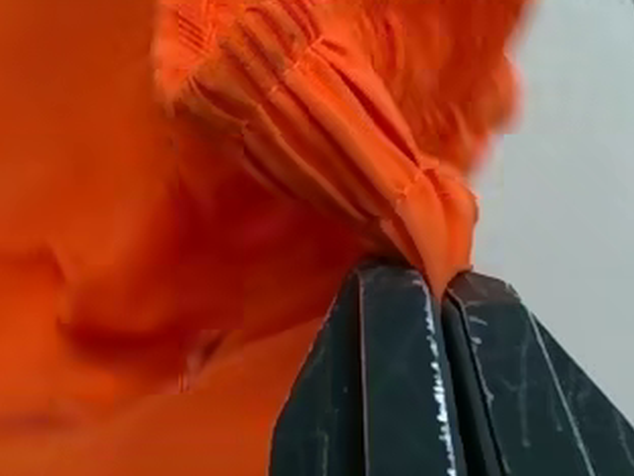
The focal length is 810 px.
[INFO] range to the spot at pixel (395, 312): 7 centimetres.
[INFO] line length the spot at pixel (395, 312) to the spot at pixel (344, 104): 3 centimetres.
[INFO] distance from camera to the spot at pixel (348, 285): 8 centimetres.
[INFO] spatial distance the spot at pixel (318, 165) to the spot at pixel (372, 302): 2 centimetres.
[INFO] 3D dist the spot at pixel (291, 127) to the spot at pixel (348, 285): 2 centimetres.
[INFO] range to the spot at pixel (344, 104): 9 centimetres.
